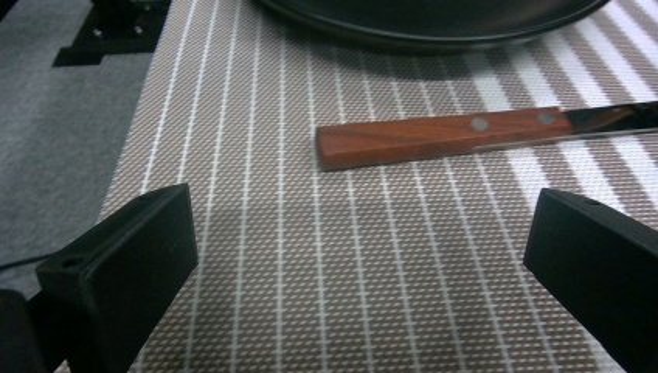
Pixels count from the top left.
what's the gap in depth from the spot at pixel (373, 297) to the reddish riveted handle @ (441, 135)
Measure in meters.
0.021 meters
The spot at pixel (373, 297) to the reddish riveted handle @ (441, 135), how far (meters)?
0.064 meters
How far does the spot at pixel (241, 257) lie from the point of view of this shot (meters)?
0.111 meters
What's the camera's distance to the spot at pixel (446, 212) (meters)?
0.119 meters
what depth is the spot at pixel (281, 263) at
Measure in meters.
0.110 meters
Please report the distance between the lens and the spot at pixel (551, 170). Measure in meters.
0.129 meters
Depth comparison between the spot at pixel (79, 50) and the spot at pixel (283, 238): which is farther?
the spot at pixel (79, 50)
